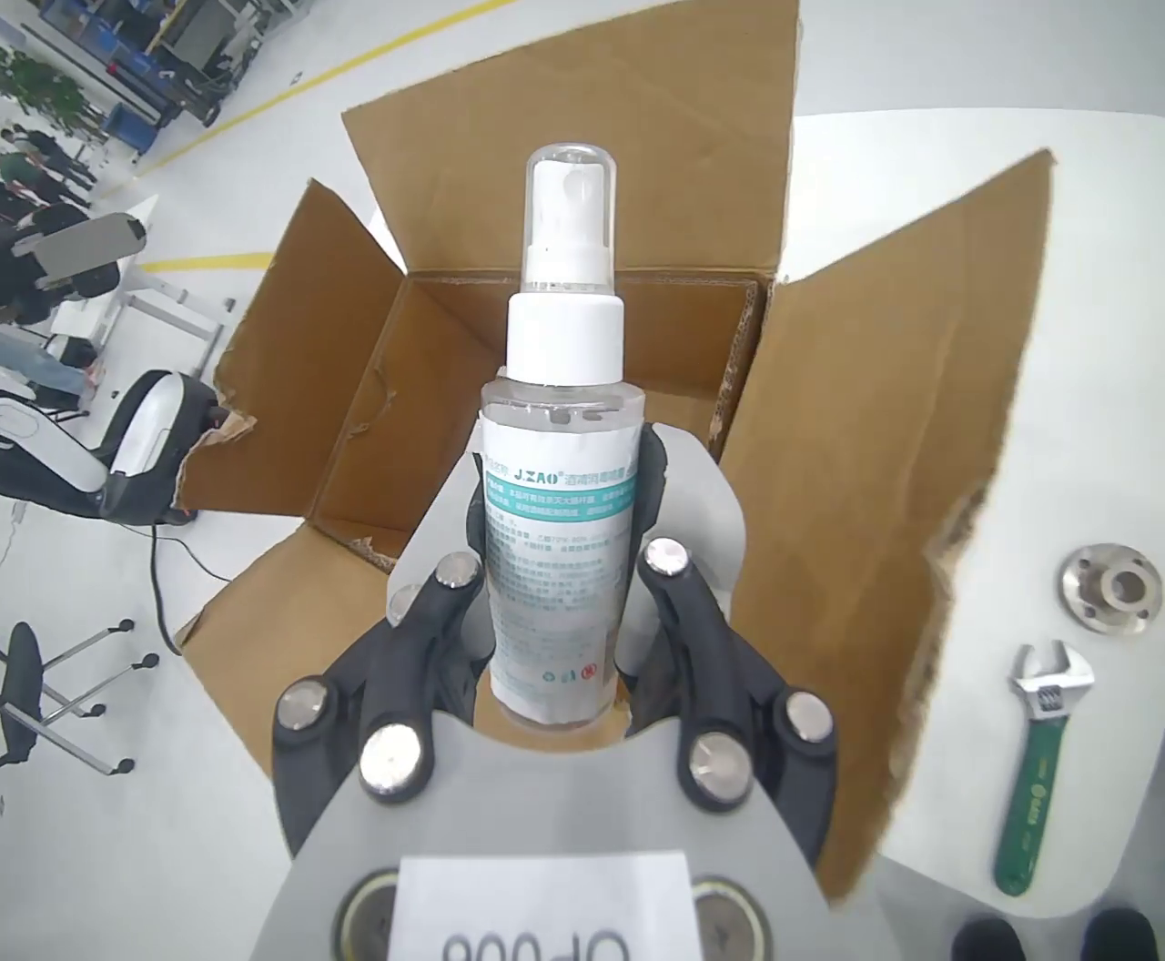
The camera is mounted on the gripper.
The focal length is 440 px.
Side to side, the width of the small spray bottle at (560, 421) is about 3.6 cm.
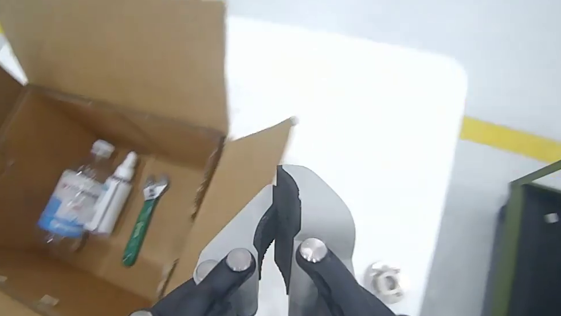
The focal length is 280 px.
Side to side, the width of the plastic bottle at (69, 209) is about 6.1 cm.
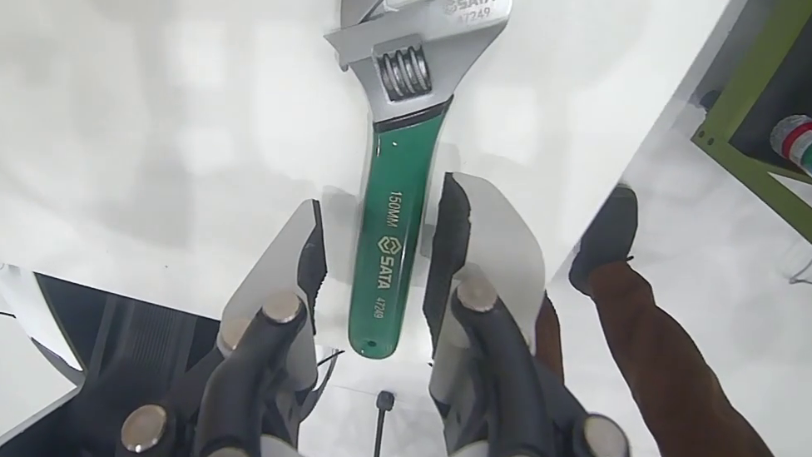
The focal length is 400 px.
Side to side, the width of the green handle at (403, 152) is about 1.8 cm.
